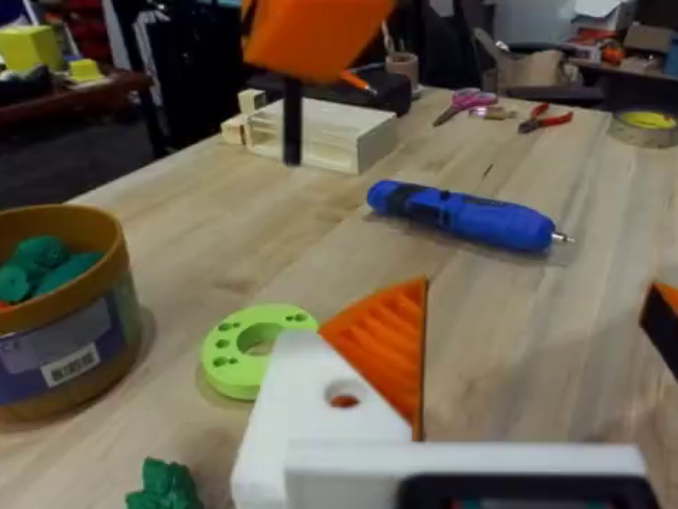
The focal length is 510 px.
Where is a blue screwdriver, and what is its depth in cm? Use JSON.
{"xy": [464, 219], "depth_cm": 52.2}
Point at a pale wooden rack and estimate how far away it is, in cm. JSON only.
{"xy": [314, 130], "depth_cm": 69.6}
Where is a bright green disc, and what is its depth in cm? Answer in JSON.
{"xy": [254, 351], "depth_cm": 39.8}
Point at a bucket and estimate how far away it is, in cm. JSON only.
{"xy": [38, 325], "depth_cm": 30.2}
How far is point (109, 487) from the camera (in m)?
0.306
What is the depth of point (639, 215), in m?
0.598
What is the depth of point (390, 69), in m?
0.919
